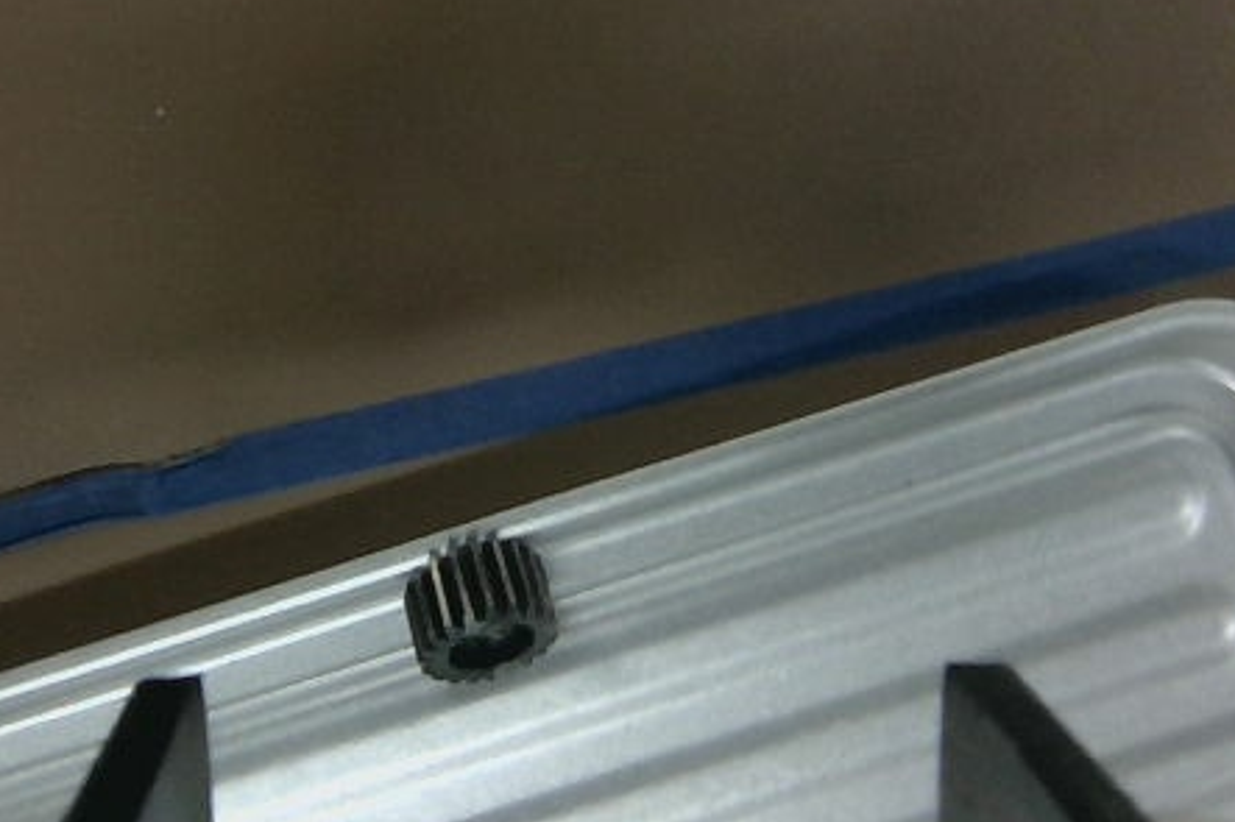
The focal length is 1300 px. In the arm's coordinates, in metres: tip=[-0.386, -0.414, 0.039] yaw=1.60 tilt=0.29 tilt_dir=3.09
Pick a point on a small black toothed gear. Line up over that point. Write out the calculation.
Small black toothed gear: at (480, 600)
Going straight down, the gripper lands at: (545, 667)
Gap right in the image: about -0.010 m
Gap up in the image: about 0.011 m
Image right, in the arm's axes = (cos(yaw), sin(yaw)) = (cos(1.60), sin(1.60)) = (-0.029, 1.000)
Image up, in the arm's axes = (-sin(yaw), cos(yaw)) = (-1.000, -0.029)
Move = gap right * image right + gap up * image up = -0.010 * (-0.029, 1.000) + 0.011 * (-1.000, -0.029) = (-0.011, -0.010) m
New position = tip + move = (-0.386, -0.414) + (-0.011, -0.010) = (-0.397, -0.424) m
Length of the move = sqrt((-0.011)^2 + (-0.010)^2) = 0.015 m
Already lined up (within 0.02 m)? 0.015 < 0.02, so yes
